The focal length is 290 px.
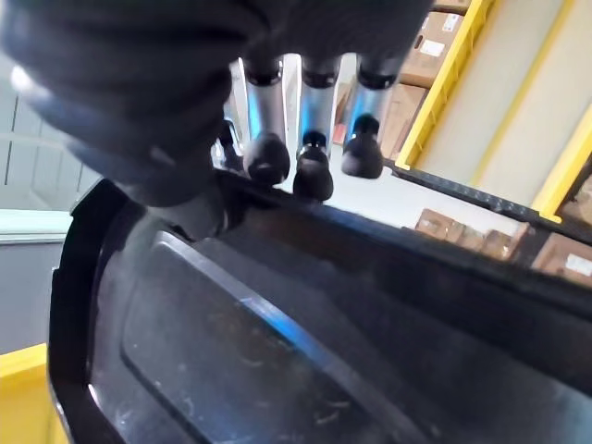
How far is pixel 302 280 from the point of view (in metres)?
0.11

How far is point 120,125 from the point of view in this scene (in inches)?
2.27

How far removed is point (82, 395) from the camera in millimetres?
176

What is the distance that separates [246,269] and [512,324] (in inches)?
3.51

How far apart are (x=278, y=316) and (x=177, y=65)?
9.9 centimetres

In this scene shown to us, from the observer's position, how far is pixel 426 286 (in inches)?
3.51

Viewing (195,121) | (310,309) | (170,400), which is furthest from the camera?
(170,400)

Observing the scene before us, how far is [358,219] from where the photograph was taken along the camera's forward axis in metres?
0.10

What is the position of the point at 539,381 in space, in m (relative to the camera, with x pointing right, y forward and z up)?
(0.066, 0.073, -0.037)

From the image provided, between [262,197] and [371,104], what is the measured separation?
6.4 centimetres

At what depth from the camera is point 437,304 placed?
8.7cm

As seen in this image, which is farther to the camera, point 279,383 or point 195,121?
point 279,383

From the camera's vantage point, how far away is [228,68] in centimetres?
6.4

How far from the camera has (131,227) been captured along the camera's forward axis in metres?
0.17

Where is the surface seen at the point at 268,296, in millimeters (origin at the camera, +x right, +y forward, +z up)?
(-5, 122, -25)

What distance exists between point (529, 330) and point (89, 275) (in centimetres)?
22.0

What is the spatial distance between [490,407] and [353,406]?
0.04 meters

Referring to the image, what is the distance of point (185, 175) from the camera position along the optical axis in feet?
0.25

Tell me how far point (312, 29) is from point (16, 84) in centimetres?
6.7

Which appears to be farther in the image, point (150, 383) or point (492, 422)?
point (150, 383)

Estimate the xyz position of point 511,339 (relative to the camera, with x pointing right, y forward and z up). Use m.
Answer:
(0.061, 0.077, -0.027)

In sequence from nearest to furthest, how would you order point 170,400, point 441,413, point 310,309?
1. point 441,413
2. point 310,309
3. point 170,400

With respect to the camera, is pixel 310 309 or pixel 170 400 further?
pixel 170 400
